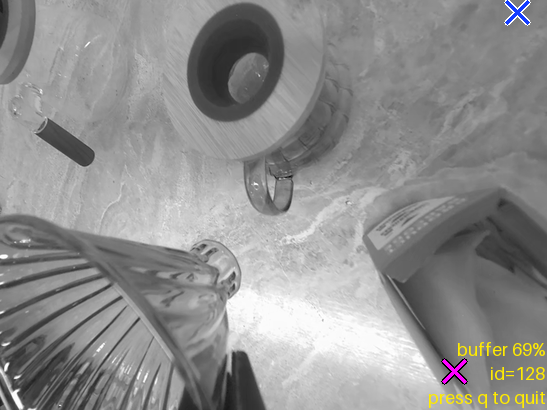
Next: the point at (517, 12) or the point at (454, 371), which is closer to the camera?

point at (454, 371)

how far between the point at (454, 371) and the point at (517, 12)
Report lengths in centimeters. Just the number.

20.9

